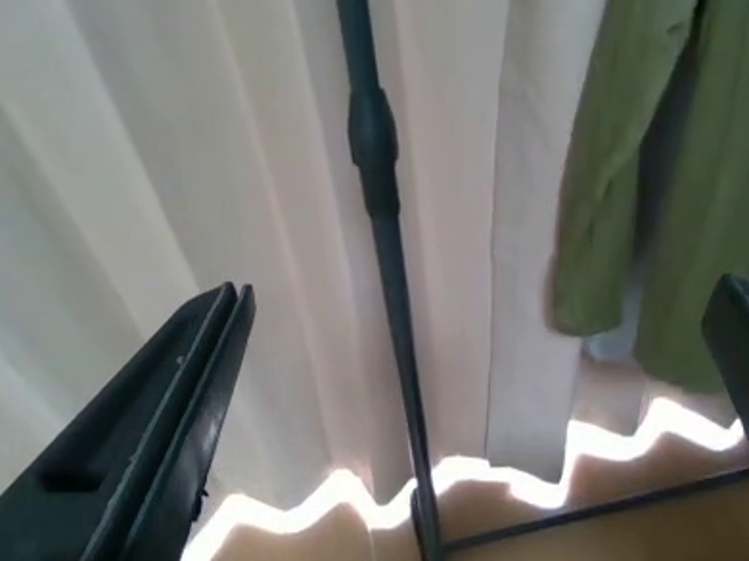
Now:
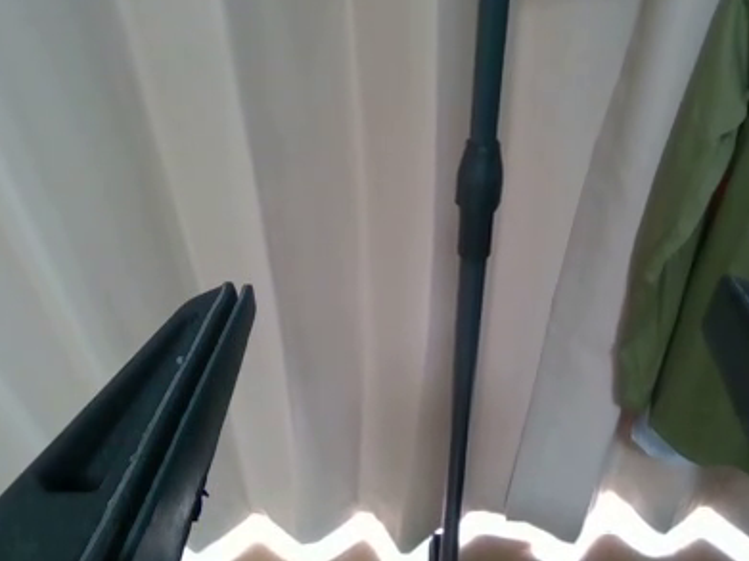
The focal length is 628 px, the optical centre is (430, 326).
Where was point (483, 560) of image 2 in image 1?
[464, 502]
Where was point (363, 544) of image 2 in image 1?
[344, 505]
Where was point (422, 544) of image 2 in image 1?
[400, 493]
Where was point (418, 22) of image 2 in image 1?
out of view
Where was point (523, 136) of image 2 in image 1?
[413, 75]
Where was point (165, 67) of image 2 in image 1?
[11, 68]
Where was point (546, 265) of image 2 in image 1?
[464, 201]
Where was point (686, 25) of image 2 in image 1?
out of view
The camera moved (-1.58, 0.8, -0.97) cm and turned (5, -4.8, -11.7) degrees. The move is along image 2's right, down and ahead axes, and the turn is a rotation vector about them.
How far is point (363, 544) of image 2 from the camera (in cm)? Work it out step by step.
Same point in image 1: (344, 505)
Lens distortion: small
With the camera's turn undone = (344, 505) rotated by (-5, 4.8, 11.7) degrees = (354, 547)
Shift in x = 354 - 363 = -9 px, too small to triangulate
Depth ~ 111.7 cm
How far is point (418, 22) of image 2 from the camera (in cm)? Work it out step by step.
Same point in image 1: out of view, so can't triangulate
Depth ~ 55.7 cm
